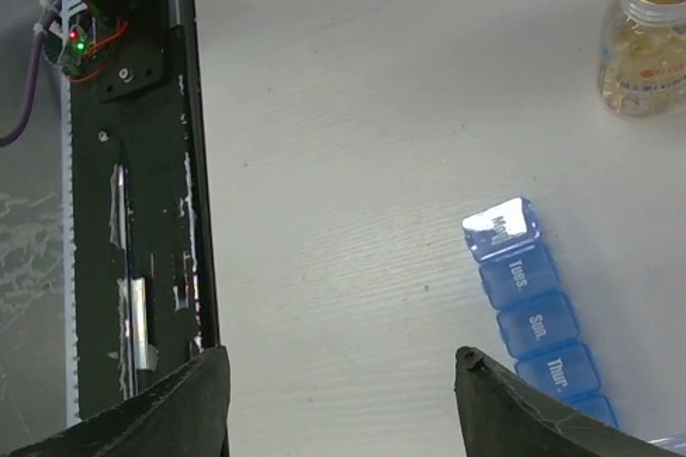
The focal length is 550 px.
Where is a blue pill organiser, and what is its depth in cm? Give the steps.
Position in the image: (503, 236)
Edges: (502, 338), (572, 309)
Apparent span = √((572 − 502)² + (338 − 309)²) = 76 px
True span ≈ 3.9 cm
Depth = focal length × true span ÷ apparent span = 550 × 3.9 ÷ 76 = 28.2 cm
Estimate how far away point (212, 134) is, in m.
0.420
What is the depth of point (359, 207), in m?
0.366
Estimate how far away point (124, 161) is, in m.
0.441
